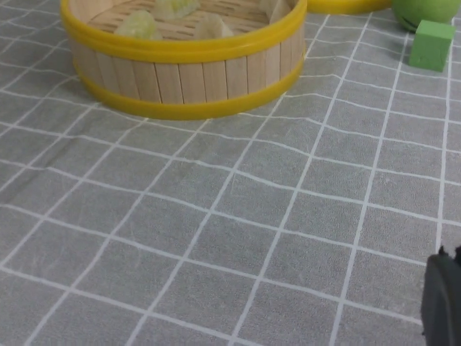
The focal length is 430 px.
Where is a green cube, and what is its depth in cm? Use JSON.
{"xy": [435, 34], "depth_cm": 41.9}
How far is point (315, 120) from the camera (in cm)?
36.7
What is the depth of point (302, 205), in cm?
29.5
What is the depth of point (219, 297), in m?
0.240
